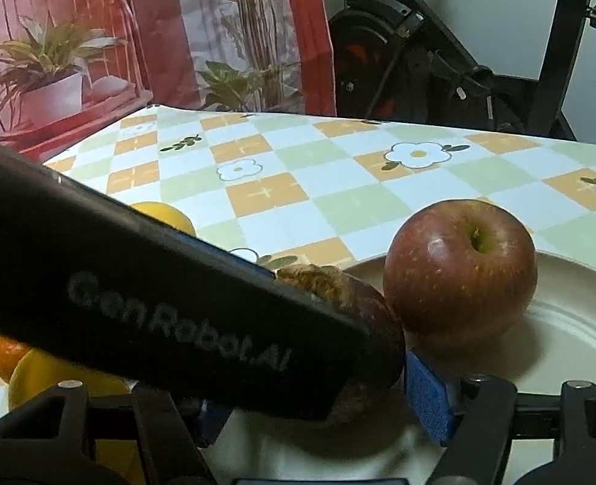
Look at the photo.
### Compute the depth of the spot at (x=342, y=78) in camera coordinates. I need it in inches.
around 49.3in

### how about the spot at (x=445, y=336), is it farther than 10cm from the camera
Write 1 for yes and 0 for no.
1

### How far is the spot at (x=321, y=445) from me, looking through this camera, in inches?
around 6.2in

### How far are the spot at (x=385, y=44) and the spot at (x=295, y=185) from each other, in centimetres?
around 87.9cm

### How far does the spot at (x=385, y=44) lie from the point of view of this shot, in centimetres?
around 106.4cm

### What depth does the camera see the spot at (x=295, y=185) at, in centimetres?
around 34.8cm

